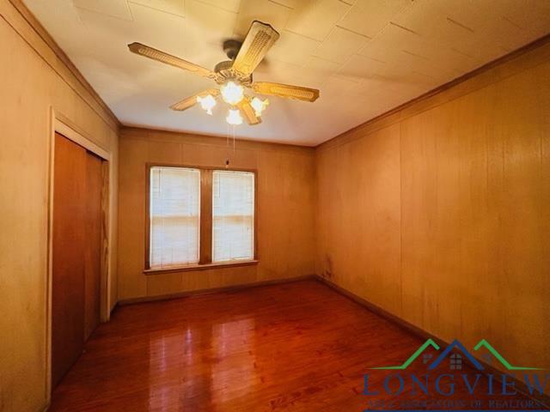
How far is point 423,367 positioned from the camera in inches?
77.5

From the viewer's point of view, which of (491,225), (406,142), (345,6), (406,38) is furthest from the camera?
(406,142)

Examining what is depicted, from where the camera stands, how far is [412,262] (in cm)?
248

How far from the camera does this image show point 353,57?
172 cm

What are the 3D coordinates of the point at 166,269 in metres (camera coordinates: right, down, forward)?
(-1.62, 0.94, 3.36)

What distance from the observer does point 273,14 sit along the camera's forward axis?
131 centimetres

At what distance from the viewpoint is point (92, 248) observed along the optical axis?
242 centimetres

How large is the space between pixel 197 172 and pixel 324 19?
276cm

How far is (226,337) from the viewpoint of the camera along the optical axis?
2406mm

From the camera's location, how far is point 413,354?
214 centimetres

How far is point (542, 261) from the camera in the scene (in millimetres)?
1558

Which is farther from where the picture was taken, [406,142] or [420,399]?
[406,142]

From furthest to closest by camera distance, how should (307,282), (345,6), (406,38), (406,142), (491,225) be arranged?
(307,282), (406,142), (491,225), (406,38), (345,6)

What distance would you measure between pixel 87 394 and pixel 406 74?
141 inches

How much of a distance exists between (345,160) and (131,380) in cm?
354

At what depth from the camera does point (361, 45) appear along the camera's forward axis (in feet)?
5.17

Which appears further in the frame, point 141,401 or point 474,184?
point 474,184

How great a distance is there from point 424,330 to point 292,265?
2.20 metres

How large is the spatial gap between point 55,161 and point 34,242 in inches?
25.4

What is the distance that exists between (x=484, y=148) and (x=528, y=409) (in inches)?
75.3

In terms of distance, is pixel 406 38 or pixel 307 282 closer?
pixel 406 38

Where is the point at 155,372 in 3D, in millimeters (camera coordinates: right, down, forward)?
(-1006, 1406, 1904)

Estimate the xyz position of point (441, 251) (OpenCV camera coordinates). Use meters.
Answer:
(1.62, 0.44, 2.20)
